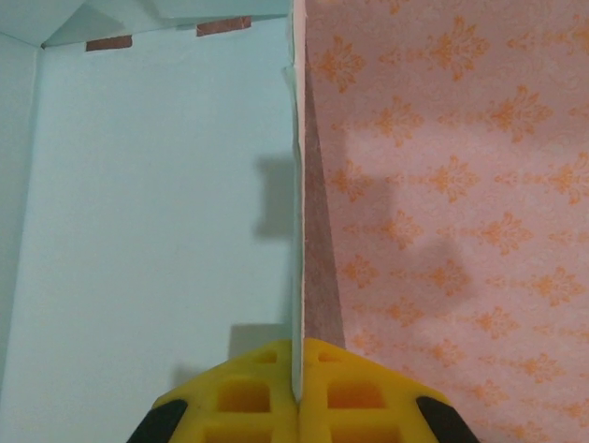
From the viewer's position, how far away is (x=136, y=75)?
123mm

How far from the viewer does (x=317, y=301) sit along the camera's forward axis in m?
0.48

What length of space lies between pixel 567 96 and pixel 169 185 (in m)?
0.40

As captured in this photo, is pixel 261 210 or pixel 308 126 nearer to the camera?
pixel 261 210

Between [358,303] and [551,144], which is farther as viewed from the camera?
[358,303]

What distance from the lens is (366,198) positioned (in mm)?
481

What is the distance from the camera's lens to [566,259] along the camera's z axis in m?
0.42

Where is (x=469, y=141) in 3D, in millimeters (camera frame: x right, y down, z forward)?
(195, -89, 402)

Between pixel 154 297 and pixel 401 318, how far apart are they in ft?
1.66

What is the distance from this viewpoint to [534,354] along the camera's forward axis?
0.50 metres

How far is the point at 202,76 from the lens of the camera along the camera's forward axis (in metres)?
0.12

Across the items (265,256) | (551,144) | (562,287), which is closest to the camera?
(265,256)

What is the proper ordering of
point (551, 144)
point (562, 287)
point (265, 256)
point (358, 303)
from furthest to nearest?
point (358, 303) > point (562, 287) > point (551, 144) > point (265, 256)

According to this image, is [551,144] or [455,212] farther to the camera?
[455,212]

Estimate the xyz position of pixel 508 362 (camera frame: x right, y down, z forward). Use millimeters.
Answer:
(308, 203, 521)

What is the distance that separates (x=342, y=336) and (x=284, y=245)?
0.54 metres

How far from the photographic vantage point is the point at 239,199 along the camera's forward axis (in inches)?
4.24

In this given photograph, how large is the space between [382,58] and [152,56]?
331mm

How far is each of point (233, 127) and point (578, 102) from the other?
386 mm

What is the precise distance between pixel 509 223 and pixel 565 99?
14.4 centimetres

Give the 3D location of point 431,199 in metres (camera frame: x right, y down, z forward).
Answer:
(0.169, -0.028, 0.450)

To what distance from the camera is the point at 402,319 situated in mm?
556

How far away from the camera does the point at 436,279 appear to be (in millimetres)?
501
